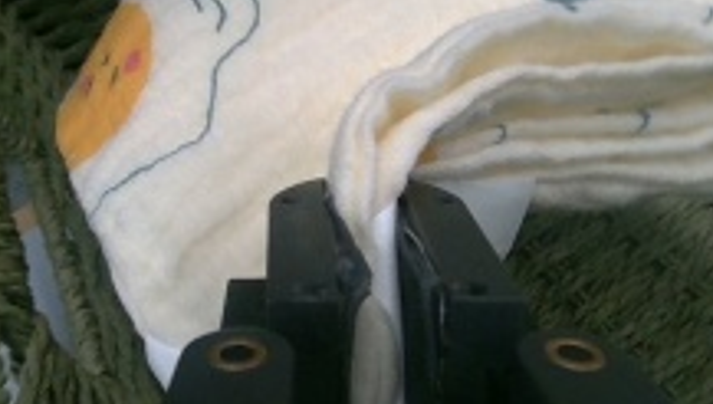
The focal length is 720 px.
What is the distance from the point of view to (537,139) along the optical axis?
113 mm

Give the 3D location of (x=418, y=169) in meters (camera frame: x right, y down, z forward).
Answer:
(0.010, -0.005, 0.115)

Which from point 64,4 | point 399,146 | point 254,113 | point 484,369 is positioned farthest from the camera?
point 64,4

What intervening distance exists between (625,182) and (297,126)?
0.191 ft

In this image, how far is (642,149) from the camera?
0.353ft

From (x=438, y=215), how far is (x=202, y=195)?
5.8cm

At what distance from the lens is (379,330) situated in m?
0.087

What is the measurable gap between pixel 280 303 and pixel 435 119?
40 millimetres

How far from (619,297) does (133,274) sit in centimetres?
13.8

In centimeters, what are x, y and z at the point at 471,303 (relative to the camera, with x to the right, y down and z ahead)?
(1.2, 1.0, 7.5)

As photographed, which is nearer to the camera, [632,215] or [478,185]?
[478,185]

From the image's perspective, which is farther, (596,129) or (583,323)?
(583,323)

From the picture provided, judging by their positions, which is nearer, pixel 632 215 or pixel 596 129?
pixel 596 129

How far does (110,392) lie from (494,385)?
94 mm

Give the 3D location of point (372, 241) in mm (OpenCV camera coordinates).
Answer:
(2, 5, 94)

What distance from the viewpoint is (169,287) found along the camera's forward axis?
127 millimetres

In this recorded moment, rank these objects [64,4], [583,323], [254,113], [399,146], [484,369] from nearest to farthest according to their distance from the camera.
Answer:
[484,369] → [399,146] → [254,113] → [583,323] → [64,4]

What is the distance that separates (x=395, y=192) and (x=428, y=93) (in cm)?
1.6

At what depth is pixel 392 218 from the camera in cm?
9.7

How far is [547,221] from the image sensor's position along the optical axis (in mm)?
223

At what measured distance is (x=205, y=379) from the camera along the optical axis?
6.5 cm

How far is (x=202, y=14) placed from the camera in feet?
0.532

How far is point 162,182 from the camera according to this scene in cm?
14.1
